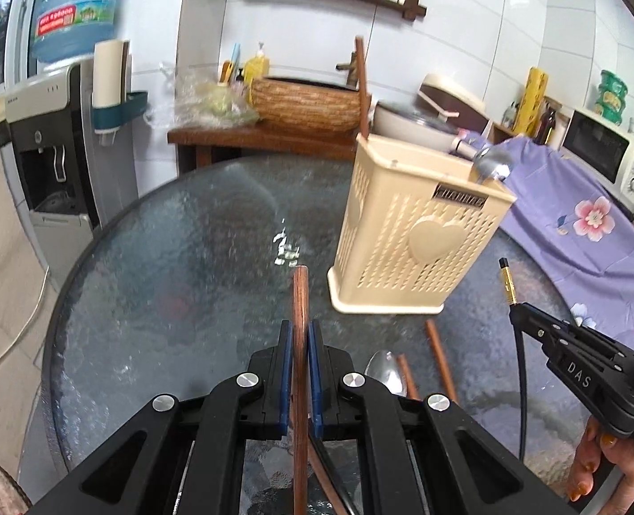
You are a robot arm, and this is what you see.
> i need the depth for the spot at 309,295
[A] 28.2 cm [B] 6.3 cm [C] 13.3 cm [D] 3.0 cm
A
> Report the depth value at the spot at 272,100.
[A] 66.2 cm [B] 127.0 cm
A
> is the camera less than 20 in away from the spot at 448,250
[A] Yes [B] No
A
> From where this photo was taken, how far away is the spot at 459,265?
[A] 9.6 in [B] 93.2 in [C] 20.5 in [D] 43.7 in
A
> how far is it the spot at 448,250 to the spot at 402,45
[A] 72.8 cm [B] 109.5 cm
B
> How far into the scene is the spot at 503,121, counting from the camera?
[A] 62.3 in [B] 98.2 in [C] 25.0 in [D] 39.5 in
D
